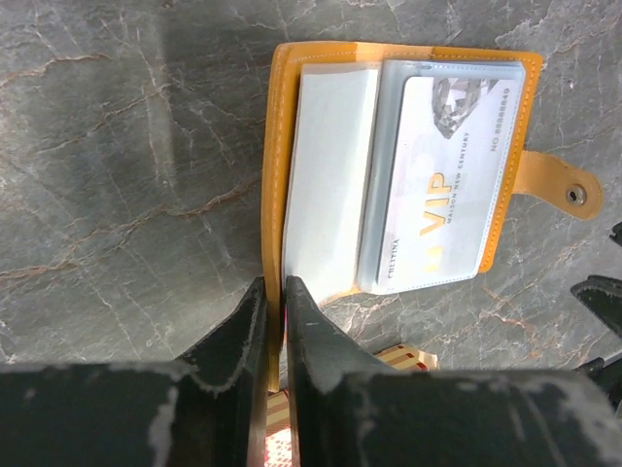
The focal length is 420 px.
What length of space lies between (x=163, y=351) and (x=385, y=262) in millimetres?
95

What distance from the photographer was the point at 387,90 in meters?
0.147

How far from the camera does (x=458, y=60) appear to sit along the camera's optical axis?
165 mm

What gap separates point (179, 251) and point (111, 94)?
56 millimetres

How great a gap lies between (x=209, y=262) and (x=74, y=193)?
0.052 metres

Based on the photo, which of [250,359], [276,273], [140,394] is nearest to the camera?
[140,394]

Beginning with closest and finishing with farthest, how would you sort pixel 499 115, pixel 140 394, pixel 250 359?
1. pixel 140 394
2. pixel 250 359
3. pixel 499 115

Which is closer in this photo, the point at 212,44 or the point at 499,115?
the point at 212,44

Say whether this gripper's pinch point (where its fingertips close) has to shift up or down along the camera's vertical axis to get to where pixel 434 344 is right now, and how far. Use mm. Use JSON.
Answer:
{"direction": "down", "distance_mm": 44}

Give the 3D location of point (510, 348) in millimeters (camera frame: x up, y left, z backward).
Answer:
(-77, -132, -287)

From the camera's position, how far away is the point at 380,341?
0.219 metres

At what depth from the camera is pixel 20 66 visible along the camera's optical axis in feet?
0.346

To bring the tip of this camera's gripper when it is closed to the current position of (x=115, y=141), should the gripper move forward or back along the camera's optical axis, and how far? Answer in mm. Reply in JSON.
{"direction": "back", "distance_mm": 25}

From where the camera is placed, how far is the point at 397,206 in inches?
6.62

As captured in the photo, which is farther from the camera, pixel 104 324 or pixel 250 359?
pixel 104 324

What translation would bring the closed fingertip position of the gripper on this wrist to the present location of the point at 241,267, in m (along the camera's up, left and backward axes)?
(0.006, 0.015, -0.013)

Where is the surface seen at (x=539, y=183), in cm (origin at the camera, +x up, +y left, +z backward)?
(2.3, -10.4, -19.9)

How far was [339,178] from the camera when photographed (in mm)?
151

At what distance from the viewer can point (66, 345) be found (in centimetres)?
14.0

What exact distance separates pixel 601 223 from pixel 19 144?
1.036 ft

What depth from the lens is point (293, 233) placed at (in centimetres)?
14.4

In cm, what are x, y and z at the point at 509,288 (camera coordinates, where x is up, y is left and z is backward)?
(-3.3, -11.8, -25.8)

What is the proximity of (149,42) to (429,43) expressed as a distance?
0.344 feet

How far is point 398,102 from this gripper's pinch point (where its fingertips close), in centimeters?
7.7

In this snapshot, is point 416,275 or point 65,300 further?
point 416,275

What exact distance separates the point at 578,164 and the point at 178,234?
22.2 cm

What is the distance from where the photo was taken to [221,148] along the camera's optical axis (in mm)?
140
